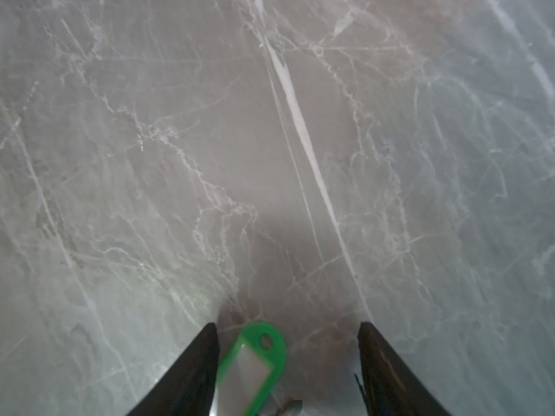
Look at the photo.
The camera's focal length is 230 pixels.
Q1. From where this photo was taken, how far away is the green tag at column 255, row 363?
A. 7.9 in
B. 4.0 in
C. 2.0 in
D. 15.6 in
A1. B.

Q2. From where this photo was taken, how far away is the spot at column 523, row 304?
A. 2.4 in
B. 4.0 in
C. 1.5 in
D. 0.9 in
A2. B.

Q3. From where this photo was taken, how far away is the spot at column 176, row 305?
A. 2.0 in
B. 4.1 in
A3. B.

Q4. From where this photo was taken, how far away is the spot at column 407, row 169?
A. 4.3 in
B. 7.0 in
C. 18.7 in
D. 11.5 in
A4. A.

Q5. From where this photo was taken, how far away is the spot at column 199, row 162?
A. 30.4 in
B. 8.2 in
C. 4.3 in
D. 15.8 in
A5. C.

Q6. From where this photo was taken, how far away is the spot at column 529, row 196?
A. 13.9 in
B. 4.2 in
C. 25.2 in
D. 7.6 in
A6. B.

